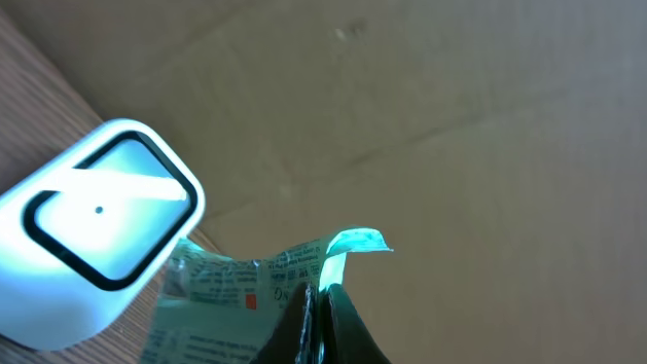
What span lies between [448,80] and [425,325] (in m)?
0.315

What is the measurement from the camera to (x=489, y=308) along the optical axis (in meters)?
0.392

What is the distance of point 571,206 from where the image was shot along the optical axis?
30.0 cm

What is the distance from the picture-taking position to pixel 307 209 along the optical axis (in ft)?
1.148

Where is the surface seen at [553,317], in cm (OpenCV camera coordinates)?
(26.3, 15.4, 38.2)

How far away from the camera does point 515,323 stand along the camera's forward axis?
15.66 inches

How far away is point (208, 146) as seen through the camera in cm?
32.3

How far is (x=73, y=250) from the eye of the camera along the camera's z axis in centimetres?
18.0

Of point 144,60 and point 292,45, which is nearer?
point 292,45

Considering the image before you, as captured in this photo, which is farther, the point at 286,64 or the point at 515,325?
the point at 515,325

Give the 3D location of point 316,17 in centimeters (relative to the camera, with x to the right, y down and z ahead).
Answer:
(-0.5, -12.2, 24.5)

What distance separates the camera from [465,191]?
1.017 ft

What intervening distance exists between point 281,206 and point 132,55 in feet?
0.636

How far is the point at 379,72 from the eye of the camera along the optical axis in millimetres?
261

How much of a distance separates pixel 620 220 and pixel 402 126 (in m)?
0.215

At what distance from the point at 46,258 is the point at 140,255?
4.7cm

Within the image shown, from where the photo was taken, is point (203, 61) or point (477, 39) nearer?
point (477, 39)

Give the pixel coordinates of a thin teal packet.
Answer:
[240, 286]

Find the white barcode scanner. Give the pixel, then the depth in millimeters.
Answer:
[96, 232], 190 millimeters
